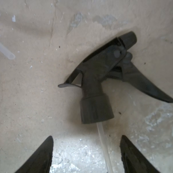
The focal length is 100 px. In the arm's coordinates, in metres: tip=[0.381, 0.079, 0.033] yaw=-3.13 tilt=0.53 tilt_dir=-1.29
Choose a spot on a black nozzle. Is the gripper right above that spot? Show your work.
Black nozzle: at (93, 82)
Spot straight below the gripper: (89, 133)
Error right in the image ≈ 0.007 m
Error up in the image ≈ 0.055 m
Image right, in the arm's axes = (cos(yaw), sin(yaw)) = (cos(-3.13), sin(-3.13)) = (-1.000, -0.012)
Image up, in the arm's axes = (-sin(yaw), cos(yaw)) = (0.012, -1.000)
Move = error right * image right + error up * image up = 0.007 * (-1.000, -0.012) + 0.055 * (0.012, -1.000) = (-0.006, -0.055) m
New position = tip + move = (0.381, 0.079) + (-0.006, -0.055) = (0.375, 0.024) m
Distance to move = sqrt((-0.006)^2 + (-0.055)^2) = 0.055 m
Lined up (within 0.02 m)? 0.055 >= 0.02, so no
